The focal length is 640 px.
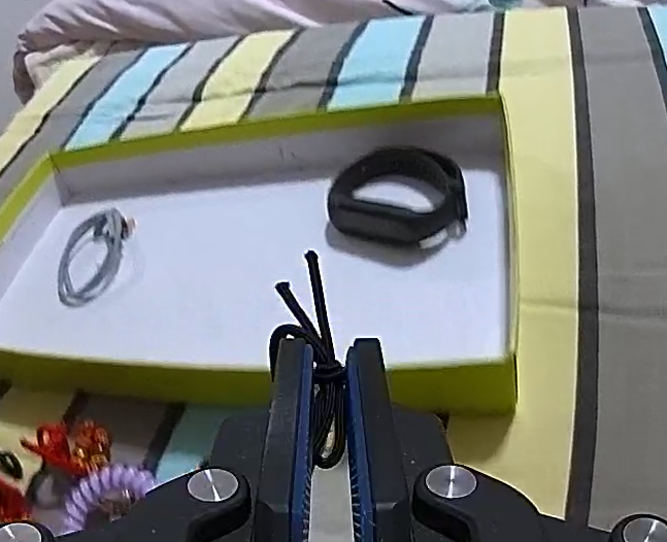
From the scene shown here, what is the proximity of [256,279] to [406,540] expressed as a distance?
216 millimetres

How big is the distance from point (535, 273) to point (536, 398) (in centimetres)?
5.8

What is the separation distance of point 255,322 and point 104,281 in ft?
0.310

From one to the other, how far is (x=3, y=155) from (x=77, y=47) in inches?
13.93

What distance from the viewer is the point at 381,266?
0.271 m

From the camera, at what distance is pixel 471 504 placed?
77 mm

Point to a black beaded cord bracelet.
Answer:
(329, 405)

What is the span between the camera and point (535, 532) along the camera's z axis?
7.2 cm

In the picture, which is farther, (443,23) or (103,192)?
(443,23)

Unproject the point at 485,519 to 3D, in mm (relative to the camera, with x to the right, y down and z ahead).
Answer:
(19, 32, 74)

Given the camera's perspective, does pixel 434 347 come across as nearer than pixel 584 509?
No

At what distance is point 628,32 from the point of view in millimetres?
352

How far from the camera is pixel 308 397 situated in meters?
0.101

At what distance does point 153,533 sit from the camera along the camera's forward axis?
0.235ft

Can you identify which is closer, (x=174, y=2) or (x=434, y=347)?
(x=434, y=347)

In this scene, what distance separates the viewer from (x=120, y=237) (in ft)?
1.042

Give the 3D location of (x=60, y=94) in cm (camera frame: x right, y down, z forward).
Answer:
(-24.0, -15.1, 50.5)

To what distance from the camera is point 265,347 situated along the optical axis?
256mm
